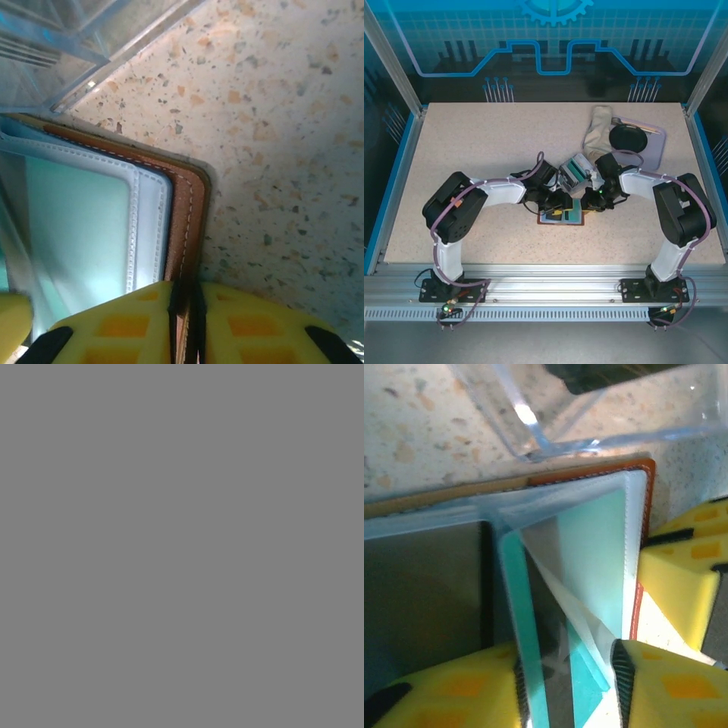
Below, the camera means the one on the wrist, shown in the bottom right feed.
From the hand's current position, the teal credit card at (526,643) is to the left.
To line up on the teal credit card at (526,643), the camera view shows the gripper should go up.
